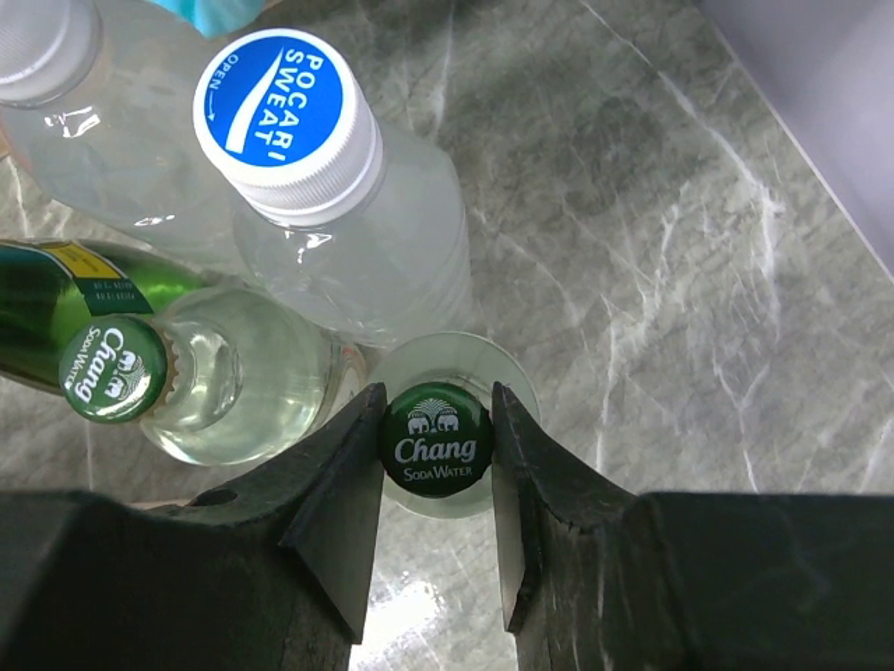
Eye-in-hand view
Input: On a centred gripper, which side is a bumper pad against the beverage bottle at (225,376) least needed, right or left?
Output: Right
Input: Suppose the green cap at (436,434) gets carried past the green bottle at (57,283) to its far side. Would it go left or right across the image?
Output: Left
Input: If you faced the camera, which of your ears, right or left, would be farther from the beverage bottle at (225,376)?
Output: Left
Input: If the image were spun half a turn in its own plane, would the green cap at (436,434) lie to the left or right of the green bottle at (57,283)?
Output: Left
